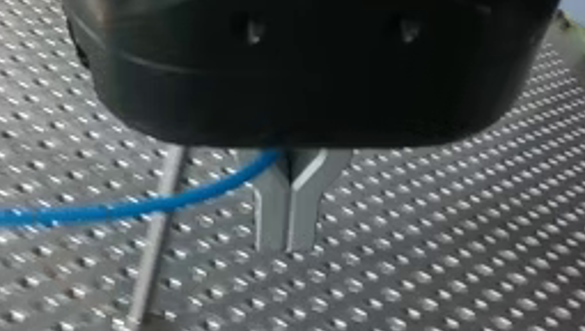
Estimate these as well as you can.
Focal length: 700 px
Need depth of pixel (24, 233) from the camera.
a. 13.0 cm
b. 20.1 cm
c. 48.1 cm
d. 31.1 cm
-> d
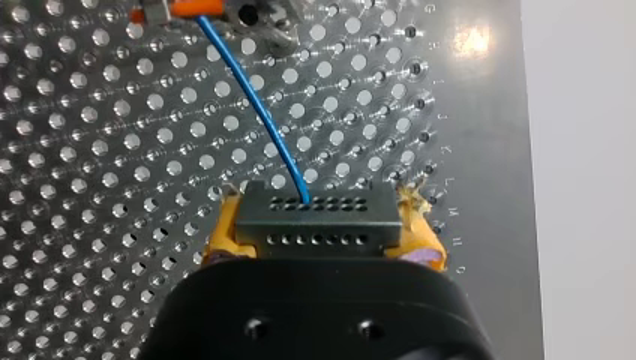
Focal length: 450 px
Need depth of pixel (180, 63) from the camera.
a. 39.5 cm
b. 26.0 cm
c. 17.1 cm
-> b
